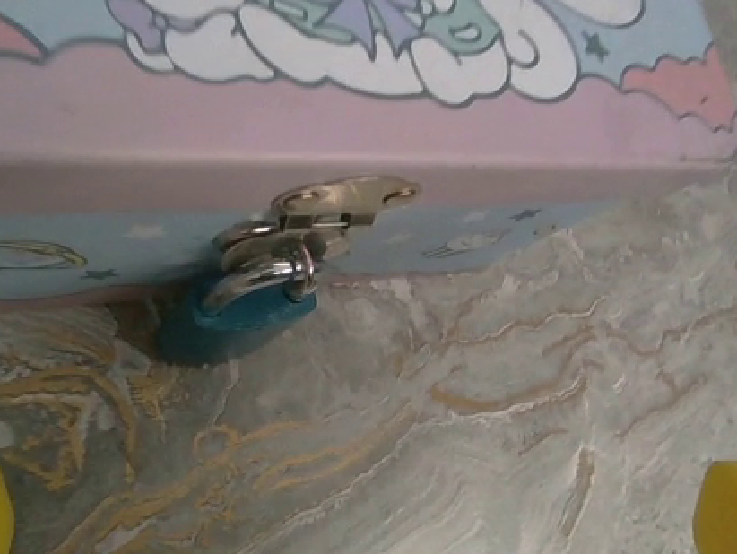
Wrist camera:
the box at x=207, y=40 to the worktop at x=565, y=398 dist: 0.147 m
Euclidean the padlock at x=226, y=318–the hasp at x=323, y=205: 0.036 m
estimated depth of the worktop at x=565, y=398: 0.194 m
